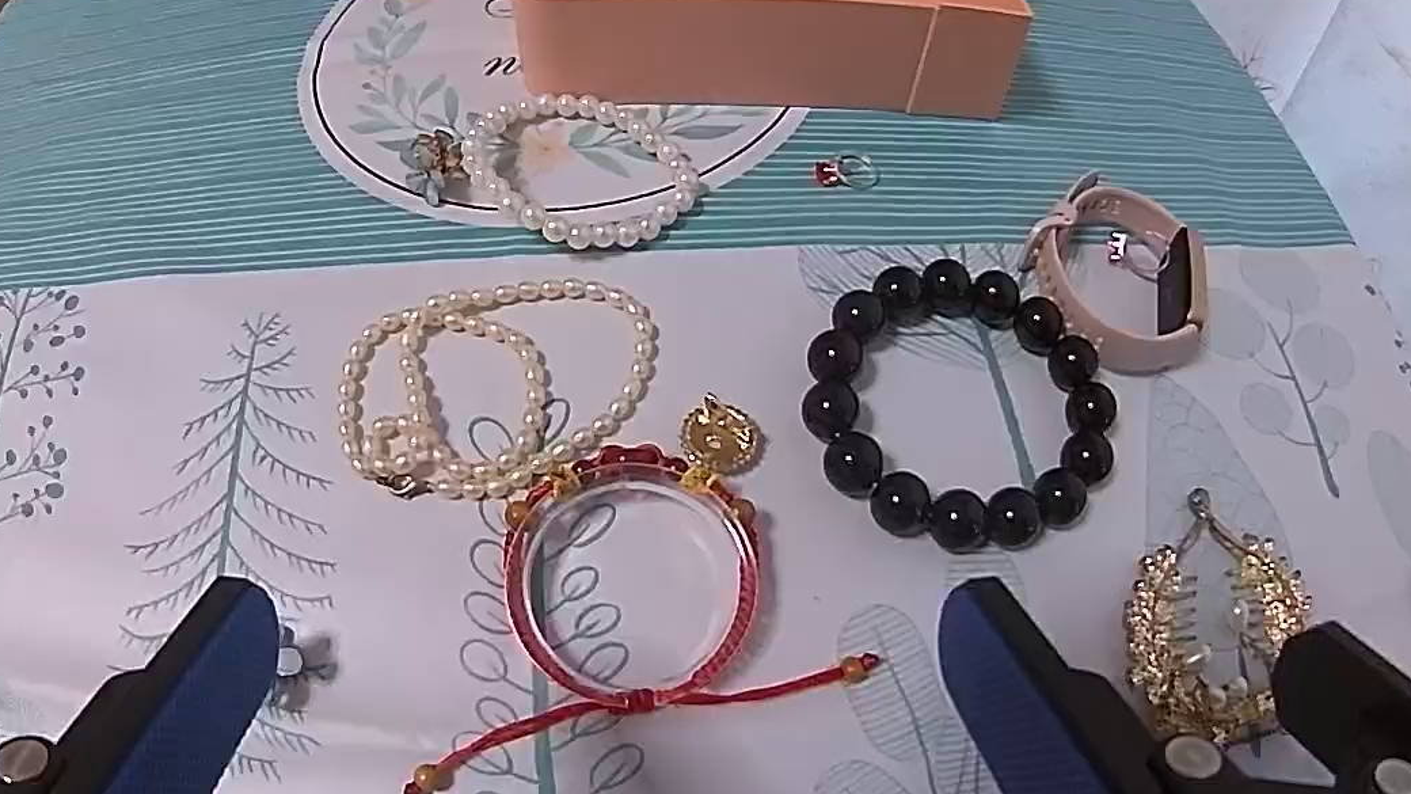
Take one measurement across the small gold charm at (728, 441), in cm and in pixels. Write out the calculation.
Physical size: about 2.1 cm
Edge pixels: (685, 416), (755, 457)
Size in pixels = sqrt((755 - 685)^2 + (457 - 416)^2) = 81 px
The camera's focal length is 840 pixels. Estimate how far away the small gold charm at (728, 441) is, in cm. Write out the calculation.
Distance = focal length * physical size / size in pixels = 840 * 2.1 / 81 = 21.8 cm
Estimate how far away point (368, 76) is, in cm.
30.3
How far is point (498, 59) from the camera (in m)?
0.305
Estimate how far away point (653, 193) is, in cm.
26.4
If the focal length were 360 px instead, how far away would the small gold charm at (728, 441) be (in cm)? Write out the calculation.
Distance = focal length * physical size / size in pixels = 360 * 2.1 / 81 = 9.3 cm
